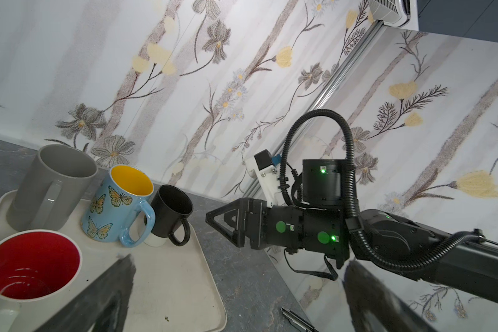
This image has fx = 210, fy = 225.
### Please report the left/right offset of the tray located at [175, 305] from the gripper. (in cm) Tell me briefly.
It's 11.2 centimeters to the left.

### How far do I need to slide sideways to line up with the mug located at [55, 180], in cm? Tell me briefly.
From here, 25.5 centimeters to the left.

### Estimate how far from the lens the tray located at [175, 305] is. (in cm) Tell me briefly.
It's about 38.6 centimeters away.

### How far should I advance the hand so its fingertips are level with the mug located at [55, 180], in cm? Tell me briefly.
Looks like 18.9 centimeters.

